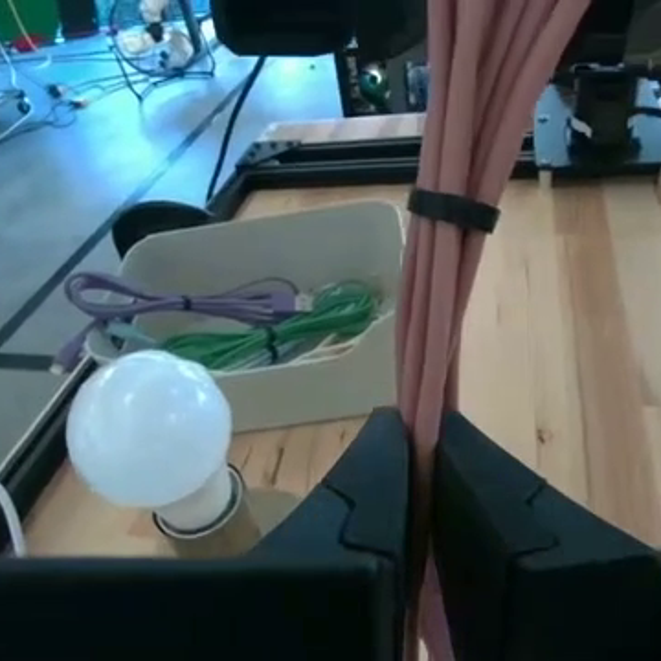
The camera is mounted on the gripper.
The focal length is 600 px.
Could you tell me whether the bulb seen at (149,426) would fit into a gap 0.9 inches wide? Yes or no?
no
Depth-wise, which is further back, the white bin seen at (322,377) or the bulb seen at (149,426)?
the white bin
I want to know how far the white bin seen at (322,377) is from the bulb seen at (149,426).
0.146 metres
